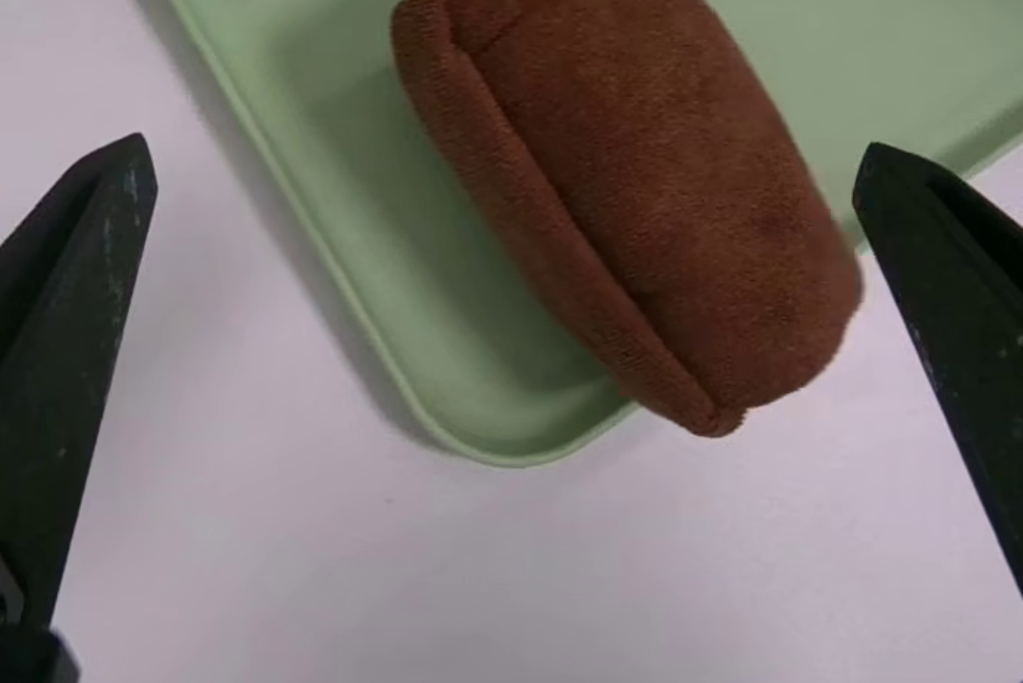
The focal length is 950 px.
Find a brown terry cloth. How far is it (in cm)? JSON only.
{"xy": [590, 103], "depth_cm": 20.7}
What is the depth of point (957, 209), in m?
0.104
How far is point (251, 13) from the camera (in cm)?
25.8
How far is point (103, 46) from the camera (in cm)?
25.2
